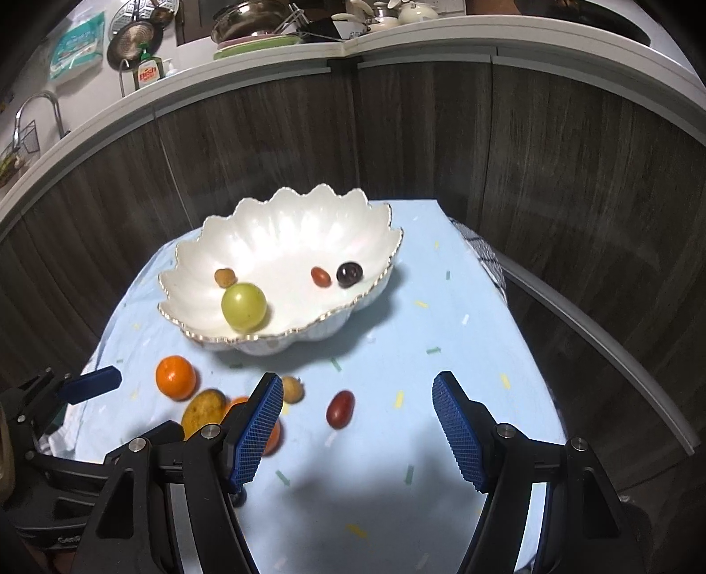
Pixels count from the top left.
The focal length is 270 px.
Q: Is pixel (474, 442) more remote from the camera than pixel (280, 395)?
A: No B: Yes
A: A
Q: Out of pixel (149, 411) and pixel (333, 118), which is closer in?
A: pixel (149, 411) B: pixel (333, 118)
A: A
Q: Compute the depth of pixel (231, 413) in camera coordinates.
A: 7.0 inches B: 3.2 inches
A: B
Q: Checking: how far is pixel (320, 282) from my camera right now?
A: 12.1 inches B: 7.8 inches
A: A
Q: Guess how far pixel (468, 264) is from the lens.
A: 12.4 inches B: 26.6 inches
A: A
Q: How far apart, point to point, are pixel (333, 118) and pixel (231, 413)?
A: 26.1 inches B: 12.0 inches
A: A
